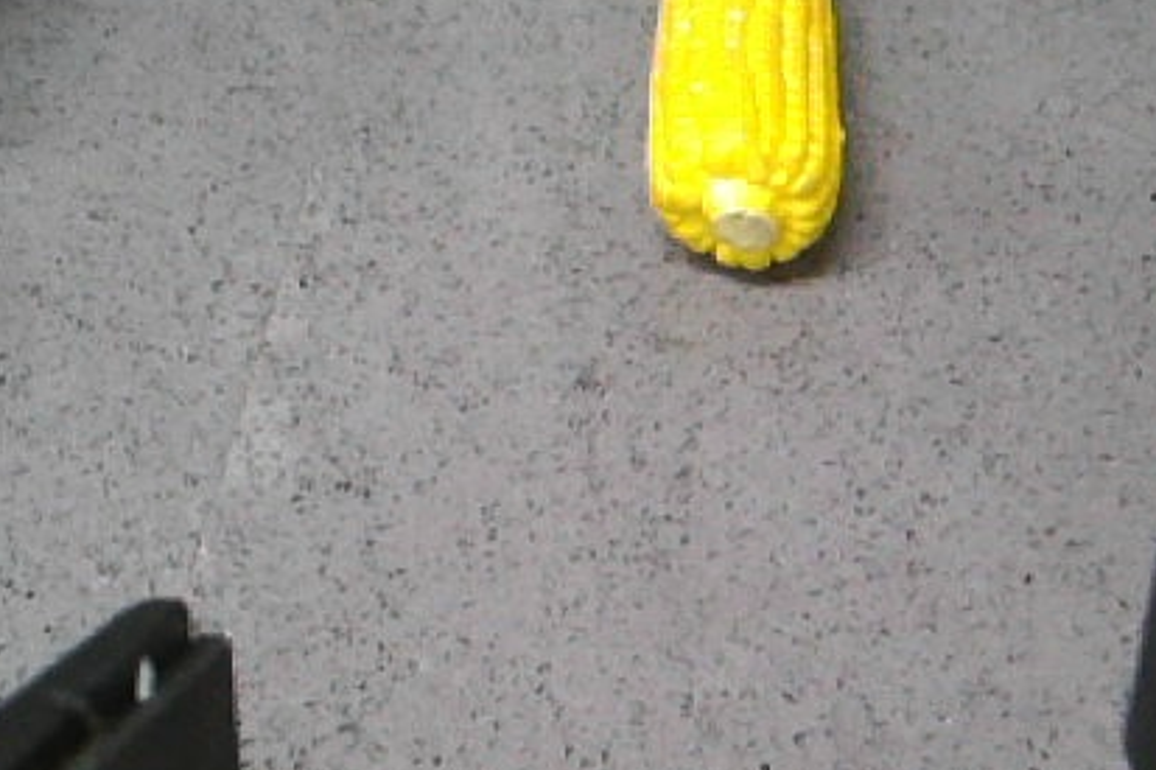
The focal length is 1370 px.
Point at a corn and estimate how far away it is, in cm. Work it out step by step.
Location: (748, 133)
Endpoints: (653, 50), (835, 50)
Apparent size = 835 − 653 = 182 px
Actual size ≈ 4.9 cm
Depth = focal length × actual size ÷ apparent size = 1370 × 4.9 ÷ 182 = 36.9 cm
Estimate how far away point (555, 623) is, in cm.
30.2
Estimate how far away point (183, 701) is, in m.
0.105
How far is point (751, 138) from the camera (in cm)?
33.9
